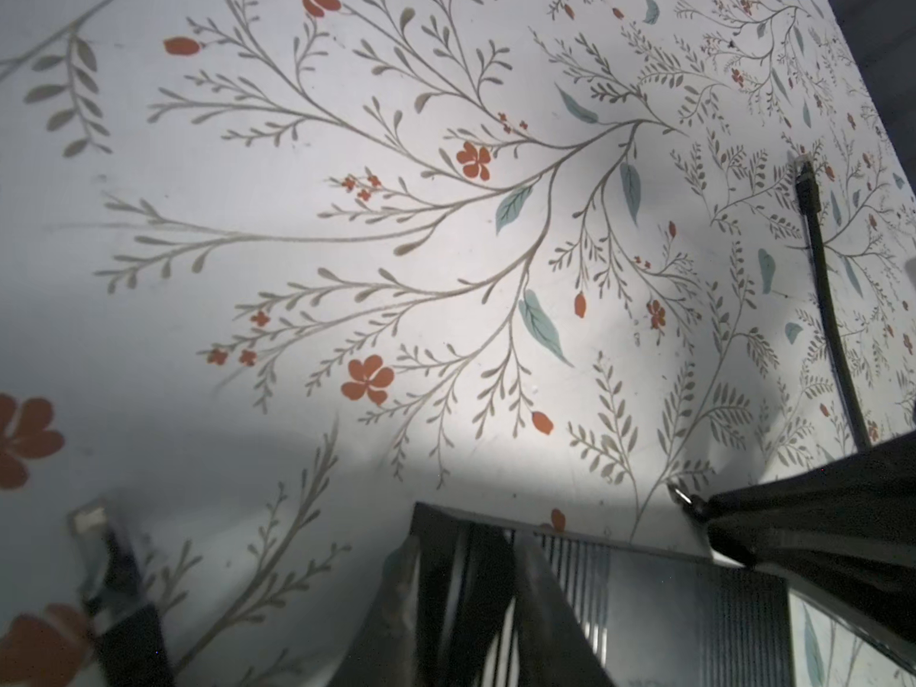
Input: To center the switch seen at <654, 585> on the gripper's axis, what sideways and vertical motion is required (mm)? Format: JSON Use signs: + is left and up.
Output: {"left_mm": -56, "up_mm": -27}
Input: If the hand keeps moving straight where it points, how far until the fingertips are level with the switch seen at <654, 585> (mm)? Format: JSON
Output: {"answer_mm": 11}
